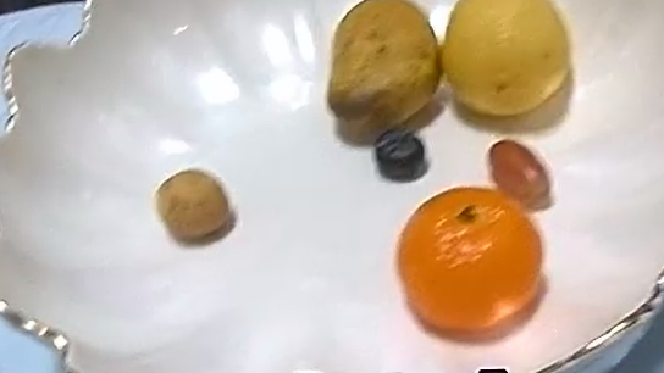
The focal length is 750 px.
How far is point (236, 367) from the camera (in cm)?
23.6
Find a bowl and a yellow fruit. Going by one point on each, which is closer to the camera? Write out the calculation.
Bowl: at (199, 65), depth ≈ 34.1 cm
Yellow fruit: at (504, 59), depth ≈ 28.7 cm
Compare the depths: 28.7 < 34.1
Answer: yellow fruit
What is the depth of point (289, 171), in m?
0.308
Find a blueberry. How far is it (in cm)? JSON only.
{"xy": [402, 157], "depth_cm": 29.1}
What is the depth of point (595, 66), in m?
0.309
